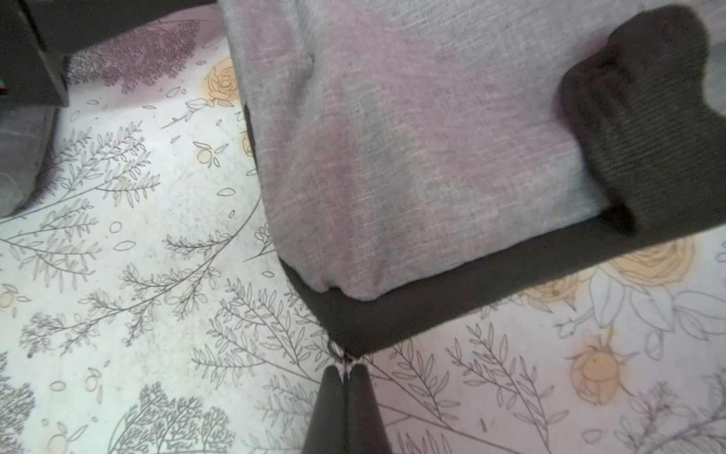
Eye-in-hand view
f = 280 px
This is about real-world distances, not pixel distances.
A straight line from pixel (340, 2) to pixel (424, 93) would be 5.3 cm long.
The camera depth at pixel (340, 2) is 11.7 cm.
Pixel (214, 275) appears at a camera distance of 12.9 cm.
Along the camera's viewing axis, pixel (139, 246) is 13.4 cm out.
